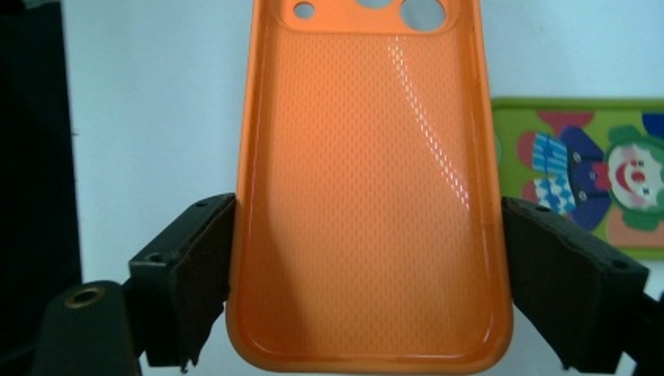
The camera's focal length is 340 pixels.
What's the depth of the point at column 448, row 350 in this frame? (in cm)
8.0 cm
Is the point at column 257, row 85 set back farther from the camera than the point at column 35, row 318? (Y/N)
N
Guess how far the point at column 240, row 85 is from the lens. (in cm)
17.4 cm
camera to the point at column 458, row 149 distance pls
(in cm)
9.3 cm
Please report the distance between the lens and the point at column 642, row 201. (in cm)
14.6 cm
How far is the point at column 340, row 246 from where the picture was taken? (in cm)
8.7 cm
From the point at column 240, row 85, how far is the point at column 257, row 85? (in cm)
8.6 cm
